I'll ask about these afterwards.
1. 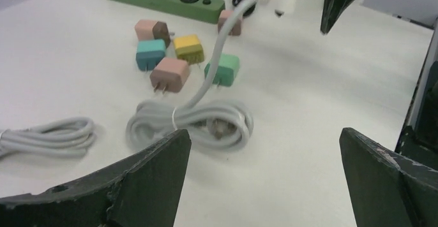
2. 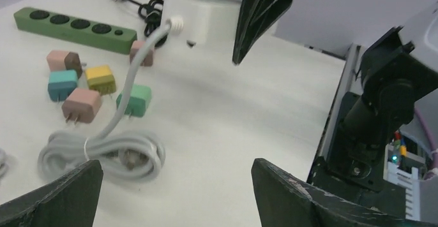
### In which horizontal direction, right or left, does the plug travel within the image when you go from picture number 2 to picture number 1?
Right

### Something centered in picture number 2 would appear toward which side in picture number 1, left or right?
Right

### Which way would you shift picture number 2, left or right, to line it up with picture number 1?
Right

